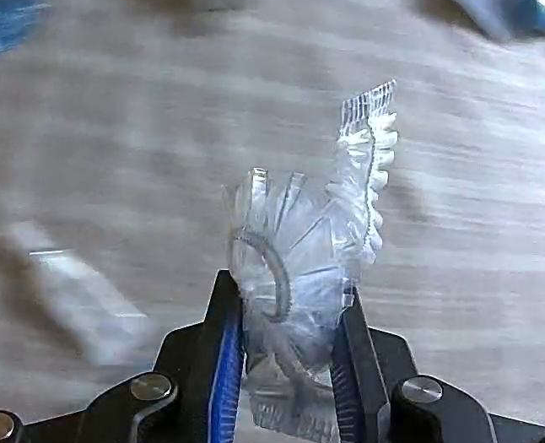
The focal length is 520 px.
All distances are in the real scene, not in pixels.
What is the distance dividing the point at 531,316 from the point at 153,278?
18.4 centimetres

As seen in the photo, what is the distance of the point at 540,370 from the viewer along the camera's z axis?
0.23 metres

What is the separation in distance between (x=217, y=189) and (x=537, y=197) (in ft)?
0.57

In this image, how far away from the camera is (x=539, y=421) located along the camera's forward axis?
220 millimetres

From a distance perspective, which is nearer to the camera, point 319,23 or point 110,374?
point 110,374

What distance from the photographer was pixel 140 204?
22.4 centimetres

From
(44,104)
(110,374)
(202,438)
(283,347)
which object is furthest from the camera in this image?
(44,104)

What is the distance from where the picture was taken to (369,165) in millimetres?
139

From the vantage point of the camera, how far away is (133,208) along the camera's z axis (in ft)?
0.73

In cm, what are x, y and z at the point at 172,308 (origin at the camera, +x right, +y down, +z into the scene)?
(-4.1, 3.7, 21.2)

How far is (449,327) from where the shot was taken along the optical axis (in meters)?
0.23

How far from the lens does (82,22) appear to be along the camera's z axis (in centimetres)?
25.0

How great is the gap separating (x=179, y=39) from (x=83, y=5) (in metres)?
0.06

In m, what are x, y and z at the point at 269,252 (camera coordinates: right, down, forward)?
(-0.001, 0.007, 0.124)

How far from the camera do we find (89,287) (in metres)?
0.20

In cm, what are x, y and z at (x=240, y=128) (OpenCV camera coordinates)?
(-1.6, -4.4, 24.5)

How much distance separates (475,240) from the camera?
0.811ft

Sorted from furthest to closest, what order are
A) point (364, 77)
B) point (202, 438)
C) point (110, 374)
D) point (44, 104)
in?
point (364, 77) → point (44, 104) → point (110, 374) → point (202, 438)

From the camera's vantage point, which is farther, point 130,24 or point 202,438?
point 130,24

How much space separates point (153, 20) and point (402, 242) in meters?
0.17

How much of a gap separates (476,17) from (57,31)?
259 millimetres

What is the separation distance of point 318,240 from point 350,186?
19 mm
